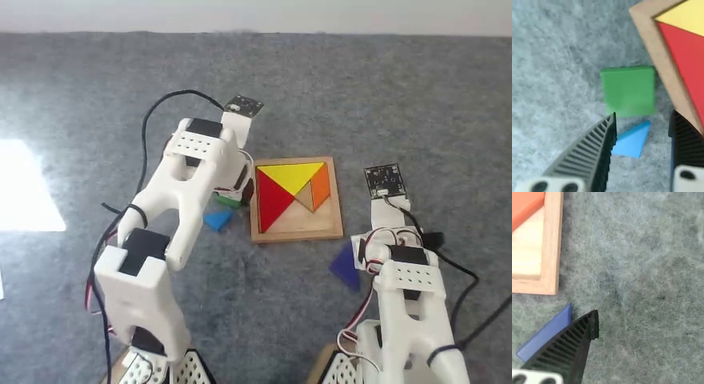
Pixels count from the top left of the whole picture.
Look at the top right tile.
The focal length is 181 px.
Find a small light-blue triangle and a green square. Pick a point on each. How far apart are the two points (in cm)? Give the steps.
Small light-blue triangle: at (633, 140), depth ~ 13.6 cm
Green square: at (629, 91), depth ~ 11.8 cm
Difference across the image ~ 3.6 cm
Depth difference = 13.6 - 11.8 = 1.8 cm
Total distance = sqrt(difference across the image**2 + depth difference**2) = sqrt(3.6**2 + 1.8**2) = 4.0 cm
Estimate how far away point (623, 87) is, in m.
0.117
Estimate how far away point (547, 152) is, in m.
0.150
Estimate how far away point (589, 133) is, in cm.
9.8
